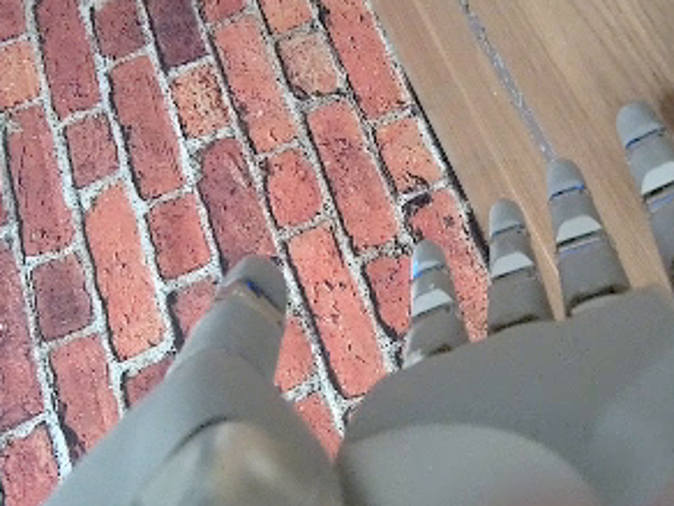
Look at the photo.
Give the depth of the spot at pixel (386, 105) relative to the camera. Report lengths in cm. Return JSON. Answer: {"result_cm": 62.0}
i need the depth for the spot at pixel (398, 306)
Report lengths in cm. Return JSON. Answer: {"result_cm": 56.6}
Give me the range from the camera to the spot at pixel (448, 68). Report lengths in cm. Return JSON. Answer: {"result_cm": 43.0}
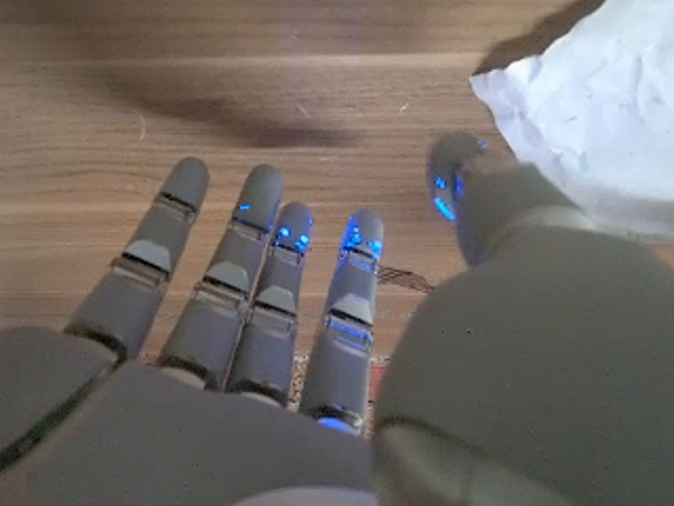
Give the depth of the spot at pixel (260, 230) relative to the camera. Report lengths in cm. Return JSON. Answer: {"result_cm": 14.0}
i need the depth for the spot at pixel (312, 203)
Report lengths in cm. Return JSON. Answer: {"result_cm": 26.8}
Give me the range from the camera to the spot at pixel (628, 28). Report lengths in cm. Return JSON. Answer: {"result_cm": 15.0}
